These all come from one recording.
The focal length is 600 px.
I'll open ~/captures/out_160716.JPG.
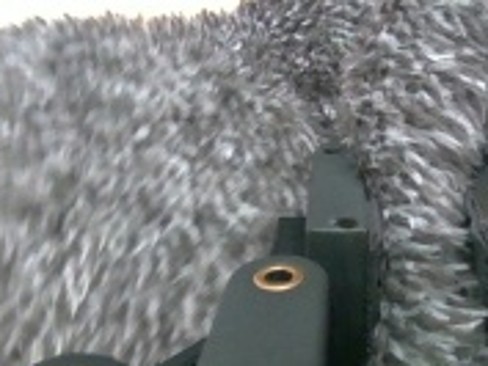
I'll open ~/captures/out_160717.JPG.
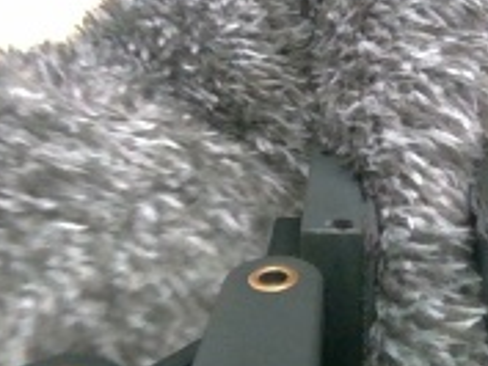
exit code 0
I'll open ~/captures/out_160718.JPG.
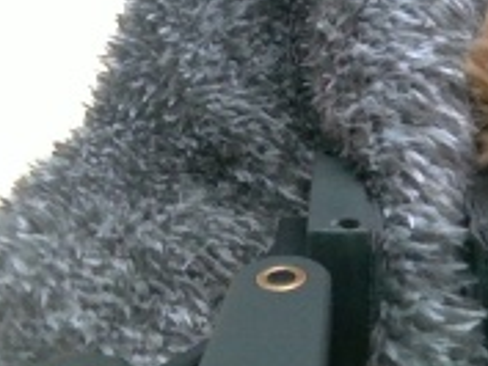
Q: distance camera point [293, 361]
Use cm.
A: Approx. 6.2 centimetres
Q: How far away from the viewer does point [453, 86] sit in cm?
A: Approx. 9.6 centimetres
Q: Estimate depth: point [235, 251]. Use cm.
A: Approx. 13.8 centimetres
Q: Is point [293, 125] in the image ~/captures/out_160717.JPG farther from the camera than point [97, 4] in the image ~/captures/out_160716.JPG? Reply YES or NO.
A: NO
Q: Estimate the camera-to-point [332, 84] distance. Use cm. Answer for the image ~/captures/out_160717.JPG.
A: Approx. 10.9 centimetres
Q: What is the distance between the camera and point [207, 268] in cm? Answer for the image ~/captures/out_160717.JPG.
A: Approx. 13.6 centimetres
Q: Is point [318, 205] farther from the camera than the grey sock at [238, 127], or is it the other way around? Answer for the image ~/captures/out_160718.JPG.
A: The grey sock at [238, 127]
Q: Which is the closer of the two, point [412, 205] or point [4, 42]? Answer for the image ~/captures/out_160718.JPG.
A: Point [412, 205]
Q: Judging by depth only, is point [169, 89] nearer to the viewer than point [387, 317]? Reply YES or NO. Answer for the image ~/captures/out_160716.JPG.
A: NO
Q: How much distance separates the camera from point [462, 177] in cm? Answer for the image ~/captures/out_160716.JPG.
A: Approx. 9.3 centimetres
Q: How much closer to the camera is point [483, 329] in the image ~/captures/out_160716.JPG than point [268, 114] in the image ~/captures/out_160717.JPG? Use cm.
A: 7.8 centimetres
